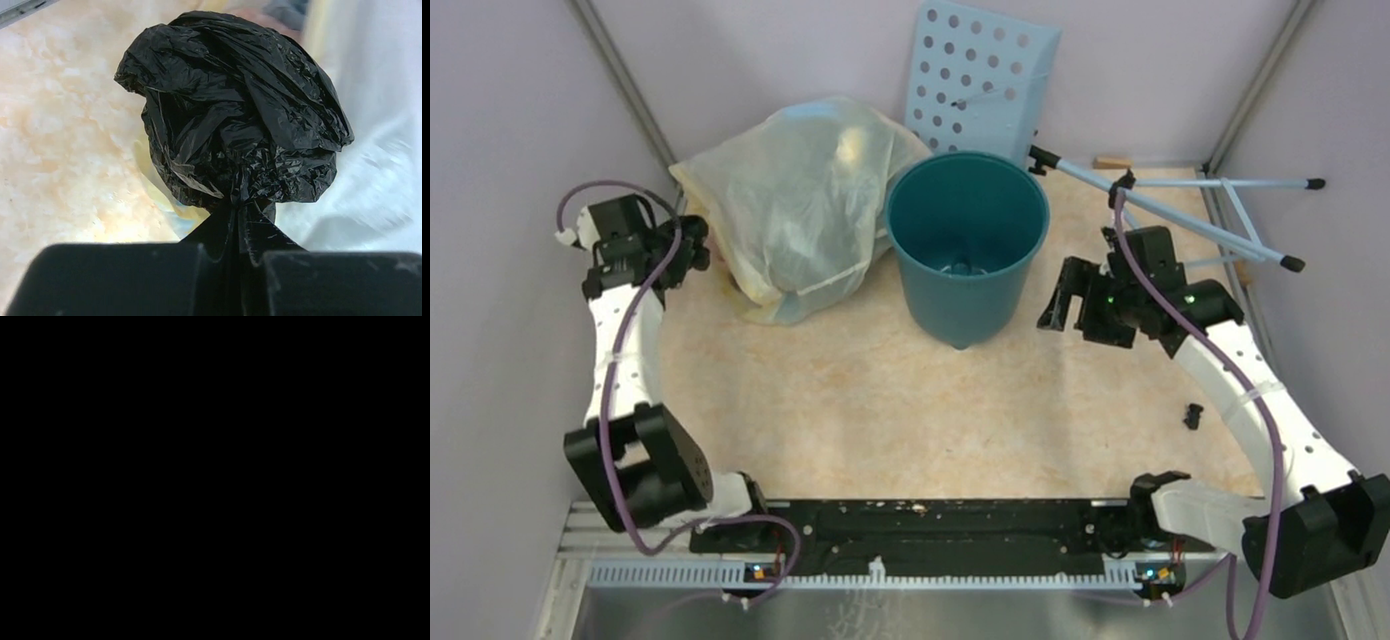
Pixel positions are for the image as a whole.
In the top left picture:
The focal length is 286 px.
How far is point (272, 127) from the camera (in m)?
0.120
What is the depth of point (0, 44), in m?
0.243
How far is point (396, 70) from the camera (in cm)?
22.1
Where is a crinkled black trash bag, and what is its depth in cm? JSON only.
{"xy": [238, 112], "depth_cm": 12.3}
